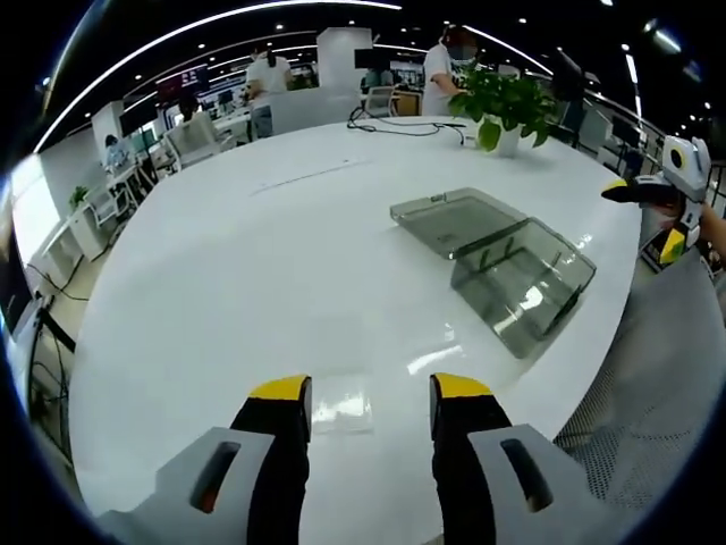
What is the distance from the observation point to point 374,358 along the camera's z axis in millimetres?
190

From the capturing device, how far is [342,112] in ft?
3.248

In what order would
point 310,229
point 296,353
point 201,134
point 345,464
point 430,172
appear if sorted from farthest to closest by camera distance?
point 201,134, point 430,172, point 310,229, point 296,353, point 345,464

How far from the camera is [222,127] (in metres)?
1.828

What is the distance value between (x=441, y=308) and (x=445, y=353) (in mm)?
49

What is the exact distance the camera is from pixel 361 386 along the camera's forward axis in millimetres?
173

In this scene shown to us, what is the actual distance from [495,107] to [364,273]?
0.624 m

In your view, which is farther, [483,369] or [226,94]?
[226,94]

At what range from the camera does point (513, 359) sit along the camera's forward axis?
177 mm

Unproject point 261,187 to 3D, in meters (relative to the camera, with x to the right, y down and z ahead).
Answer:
(-0.225, -0.176, 0.446)

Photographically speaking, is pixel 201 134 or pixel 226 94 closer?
pixel 201 134

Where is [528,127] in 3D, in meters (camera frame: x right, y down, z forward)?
(0.475, -0.428, 0.498)

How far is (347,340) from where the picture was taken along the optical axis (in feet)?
0.667

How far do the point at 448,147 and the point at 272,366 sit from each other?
0.715 meters

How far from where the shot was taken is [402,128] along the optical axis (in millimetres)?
804

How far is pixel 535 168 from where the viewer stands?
556 mm

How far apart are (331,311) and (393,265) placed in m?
0.089

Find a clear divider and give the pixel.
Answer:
(339,411)
